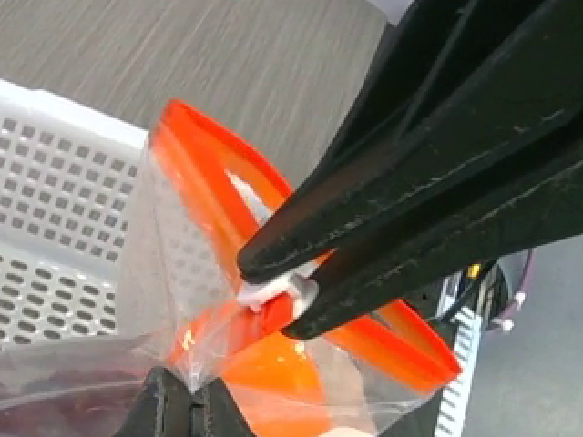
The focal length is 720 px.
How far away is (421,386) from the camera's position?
0.621ft

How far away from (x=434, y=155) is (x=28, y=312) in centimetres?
35.4

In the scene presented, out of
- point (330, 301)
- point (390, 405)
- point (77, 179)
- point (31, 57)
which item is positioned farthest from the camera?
point (31, 57)

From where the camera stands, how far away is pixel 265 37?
657 millimetres

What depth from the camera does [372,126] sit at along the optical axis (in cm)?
15.7

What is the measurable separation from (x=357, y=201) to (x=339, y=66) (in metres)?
0.57

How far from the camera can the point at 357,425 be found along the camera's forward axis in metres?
0.19

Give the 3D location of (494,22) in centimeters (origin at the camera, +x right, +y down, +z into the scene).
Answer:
(3.7, -3.6, 14.3)

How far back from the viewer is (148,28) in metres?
0.59

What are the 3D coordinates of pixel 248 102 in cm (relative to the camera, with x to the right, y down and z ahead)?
(-3.7, -9.5, 60.6)

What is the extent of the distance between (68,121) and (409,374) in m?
0.26

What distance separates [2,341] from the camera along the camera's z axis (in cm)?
39.9

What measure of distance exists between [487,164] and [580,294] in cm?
61.2

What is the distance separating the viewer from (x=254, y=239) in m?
0.15

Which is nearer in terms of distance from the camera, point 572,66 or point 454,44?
point 572,66

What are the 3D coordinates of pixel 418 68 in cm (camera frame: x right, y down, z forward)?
(2.6, -3.2, 16.1)

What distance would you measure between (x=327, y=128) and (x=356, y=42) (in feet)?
0.41

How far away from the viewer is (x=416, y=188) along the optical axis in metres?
0.13

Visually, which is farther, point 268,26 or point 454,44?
point 268,26

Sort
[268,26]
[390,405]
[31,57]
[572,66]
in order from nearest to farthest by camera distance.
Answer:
1. [572,66]
2. [390,405]
3. [31,57]
4. [268,26]

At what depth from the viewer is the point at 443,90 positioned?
13.8 cm
